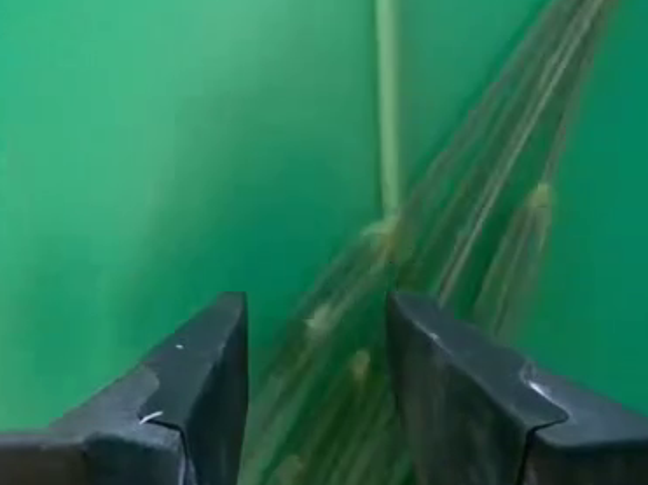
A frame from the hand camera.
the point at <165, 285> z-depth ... 4.5 inches
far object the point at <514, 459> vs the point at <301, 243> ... the point at <301, 243>
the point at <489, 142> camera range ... 4.7 inches
